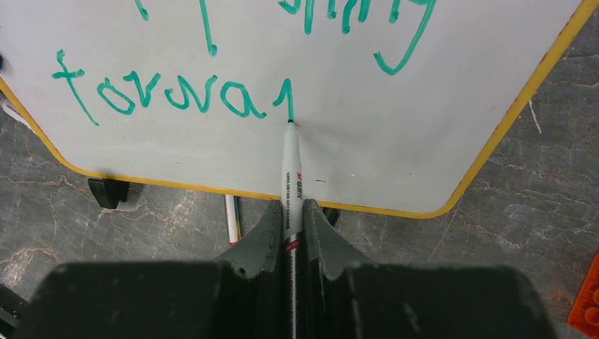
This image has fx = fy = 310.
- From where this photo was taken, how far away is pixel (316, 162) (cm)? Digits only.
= 19.6
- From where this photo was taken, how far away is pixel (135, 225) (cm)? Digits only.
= 26.5
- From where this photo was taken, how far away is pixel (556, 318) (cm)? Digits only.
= 24.8
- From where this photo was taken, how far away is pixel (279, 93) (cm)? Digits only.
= 16.1
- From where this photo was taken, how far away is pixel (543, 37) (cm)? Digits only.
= 12.3
